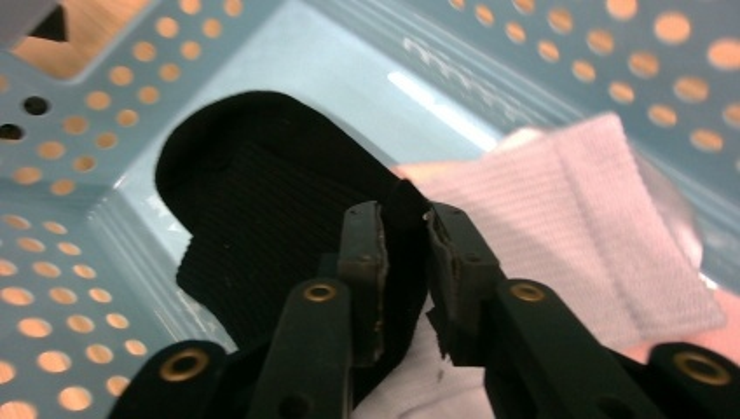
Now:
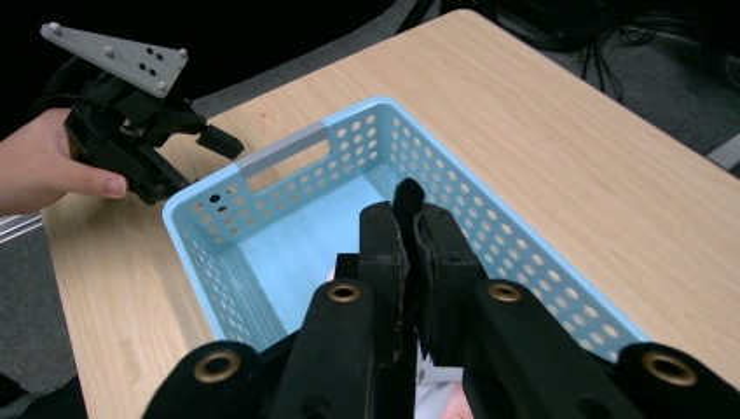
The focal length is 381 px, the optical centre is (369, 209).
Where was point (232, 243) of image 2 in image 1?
[100, 187]
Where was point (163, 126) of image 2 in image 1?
out of view
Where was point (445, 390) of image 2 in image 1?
hidden
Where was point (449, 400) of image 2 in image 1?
hidden
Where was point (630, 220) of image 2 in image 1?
out of view
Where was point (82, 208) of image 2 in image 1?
out of view
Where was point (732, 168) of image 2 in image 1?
out of view
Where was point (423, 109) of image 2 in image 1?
out of view
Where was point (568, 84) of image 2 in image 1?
out of view
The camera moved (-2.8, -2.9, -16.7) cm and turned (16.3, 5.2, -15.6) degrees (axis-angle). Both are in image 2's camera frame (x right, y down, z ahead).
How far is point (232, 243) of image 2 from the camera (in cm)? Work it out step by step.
Match in image 1: (100, 187)
Lens distortion: small
Without the rotation = (100, 187) rotated by (-16.3, -5.2, 15.6) degrees = (48, 215)
Disparity in x = 48 - 232 = -184 px
Pixels from centre = 48 - 369 = -321 px
Depth = (focal length * move right - pixels from centre * move ahead) / disparity = (381 * (-2.8) - (-321) * (-16.7)) / (-184) = (-1066.8 - 5360.7) / (-184) = -6427.5 / (-184) = 34.9 cm
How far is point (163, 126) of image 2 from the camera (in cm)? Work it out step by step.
Match in image 1: out of view, so can't triangulate
Depth by eye ~ 32.9 cm
